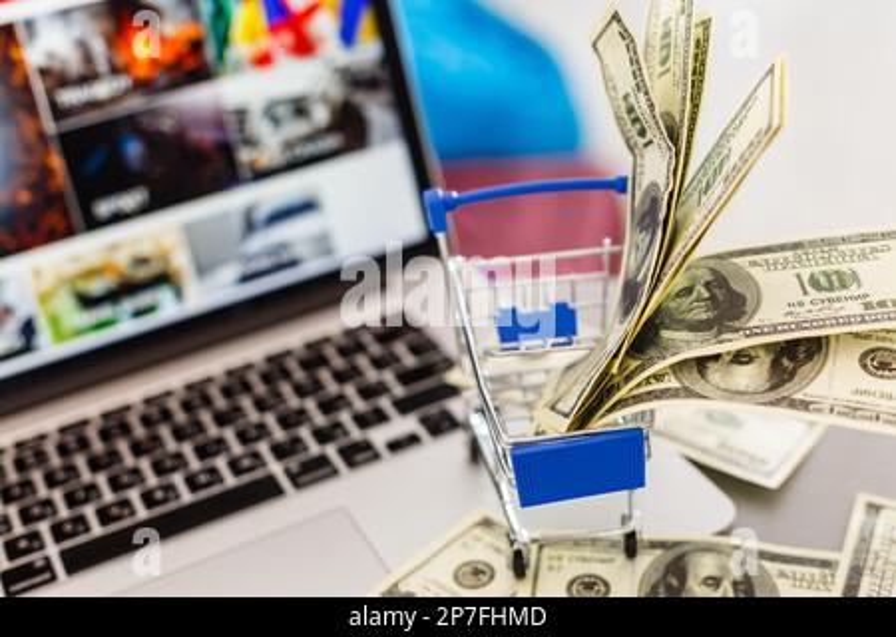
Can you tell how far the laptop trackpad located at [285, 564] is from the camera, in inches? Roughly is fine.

22 in

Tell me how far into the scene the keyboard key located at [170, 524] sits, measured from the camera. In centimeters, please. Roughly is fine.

59 cm

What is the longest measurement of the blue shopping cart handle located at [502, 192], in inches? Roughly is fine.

3 in

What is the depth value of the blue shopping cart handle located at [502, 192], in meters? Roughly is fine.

0.55 m

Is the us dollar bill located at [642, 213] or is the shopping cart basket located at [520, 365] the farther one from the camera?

the shopping cart basket

